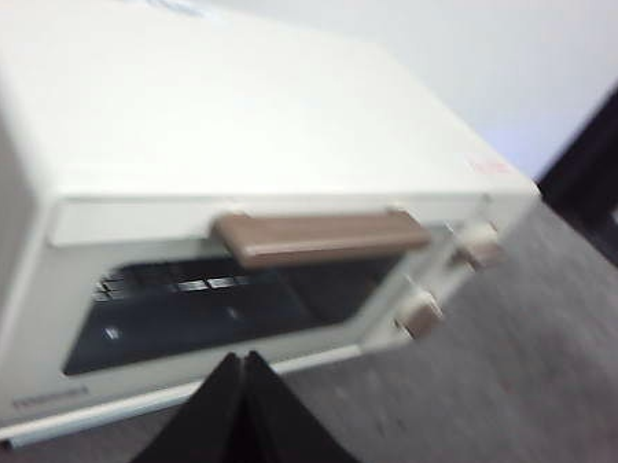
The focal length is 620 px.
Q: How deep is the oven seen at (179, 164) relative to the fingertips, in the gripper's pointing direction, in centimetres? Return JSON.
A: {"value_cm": 15.7}
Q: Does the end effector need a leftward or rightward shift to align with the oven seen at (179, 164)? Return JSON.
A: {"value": "left"}
